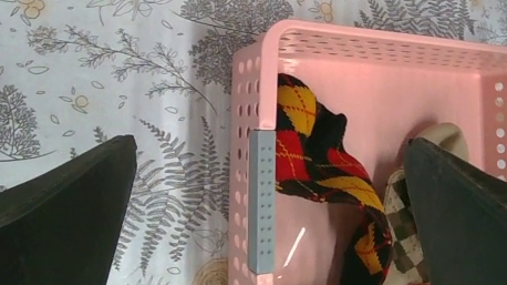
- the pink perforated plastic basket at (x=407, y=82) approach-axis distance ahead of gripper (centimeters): 19.5
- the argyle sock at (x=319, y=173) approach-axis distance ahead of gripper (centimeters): 8.7
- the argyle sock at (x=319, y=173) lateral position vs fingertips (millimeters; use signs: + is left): -31
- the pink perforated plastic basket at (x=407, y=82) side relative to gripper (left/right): right
